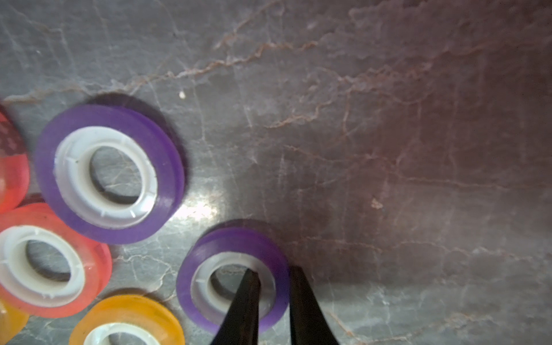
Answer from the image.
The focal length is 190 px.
Is the camera more than 20cm away from the spot at (190, 286)? Format: JSON
Answer: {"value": false}
Please tell me the depth of the spot at (295, 161) as seen from the camera. I need it in centimeters. Format: JSON
Answer: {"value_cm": 8}
Not the pixel distance, the real one: how far is the spot at (291, 299) from the spot at (464, 99) in centimeters? Format: JSON
Answer: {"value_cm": 11}
